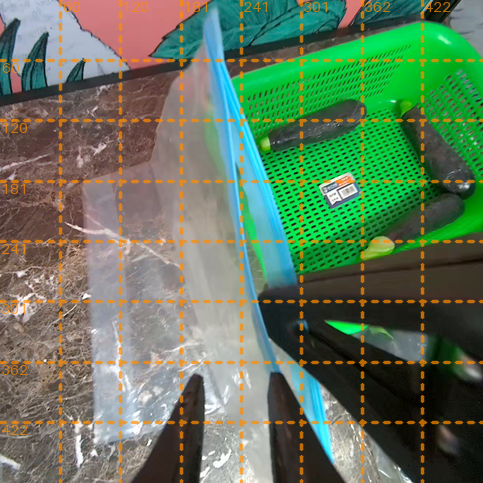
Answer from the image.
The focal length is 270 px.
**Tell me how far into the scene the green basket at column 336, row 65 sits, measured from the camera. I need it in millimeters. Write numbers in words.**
Three hundred twenty-four millimetres

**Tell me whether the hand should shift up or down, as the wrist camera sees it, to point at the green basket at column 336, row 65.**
Up

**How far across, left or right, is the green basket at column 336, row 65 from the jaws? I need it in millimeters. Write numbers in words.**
Right: one hundred twenty-two millimetres

